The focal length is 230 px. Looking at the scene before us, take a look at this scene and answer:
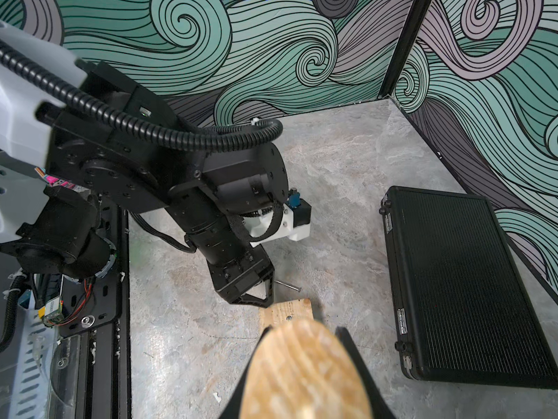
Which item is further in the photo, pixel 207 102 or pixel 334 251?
pixel 207 102

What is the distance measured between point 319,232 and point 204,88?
1.378ft

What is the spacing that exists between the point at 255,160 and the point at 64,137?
0.119 meters

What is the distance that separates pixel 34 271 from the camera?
0.313 meters

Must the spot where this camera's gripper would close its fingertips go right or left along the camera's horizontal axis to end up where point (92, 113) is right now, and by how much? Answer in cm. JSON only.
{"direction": "left", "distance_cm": 11.5}

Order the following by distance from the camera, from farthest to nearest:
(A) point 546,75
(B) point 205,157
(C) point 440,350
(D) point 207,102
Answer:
1. (D) point 207,102
2. (A) point 546,75
3. (C) point 440,350
4. (B) point 205,157

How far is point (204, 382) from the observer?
339 millimetres

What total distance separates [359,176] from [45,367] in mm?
595

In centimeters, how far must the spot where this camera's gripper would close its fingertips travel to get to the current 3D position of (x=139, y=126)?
14.5

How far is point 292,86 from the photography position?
0.640 meters

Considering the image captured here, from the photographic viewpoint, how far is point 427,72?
2.050 feet

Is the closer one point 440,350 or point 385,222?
point 440,350

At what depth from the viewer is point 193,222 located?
24.6 cm

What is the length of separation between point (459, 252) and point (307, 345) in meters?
0.436

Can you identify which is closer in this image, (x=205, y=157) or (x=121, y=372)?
(x=205, y=157)

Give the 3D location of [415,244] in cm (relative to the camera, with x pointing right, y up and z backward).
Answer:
(23.8, -5.6, -38.6)

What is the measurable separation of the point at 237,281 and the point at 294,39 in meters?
0.537

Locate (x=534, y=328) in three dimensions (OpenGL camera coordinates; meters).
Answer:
(0.392, -0.171, -0.324)

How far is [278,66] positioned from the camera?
58.8 centimetres

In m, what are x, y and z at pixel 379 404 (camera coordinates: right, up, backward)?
(0.028, -0.051, -0.064)

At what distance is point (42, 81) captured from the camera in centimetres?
13.7

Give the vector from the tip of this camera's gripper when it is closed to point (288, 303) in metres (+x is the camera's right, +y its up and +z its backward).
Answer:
(0.006, -0.082, -0.259)

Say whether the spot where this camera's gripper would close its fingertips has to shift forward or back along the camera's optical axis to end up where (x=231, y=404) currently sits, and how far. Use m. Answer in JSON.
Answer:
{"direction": "back", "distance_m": 0.027}

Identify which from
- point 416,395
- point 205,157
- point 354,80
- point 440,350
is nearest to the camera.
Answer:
point 205,157

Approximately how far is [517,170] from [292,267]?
1.727 ft

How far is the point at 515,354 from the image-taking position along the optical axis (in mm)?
307

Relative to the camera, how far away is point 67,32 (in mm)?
438
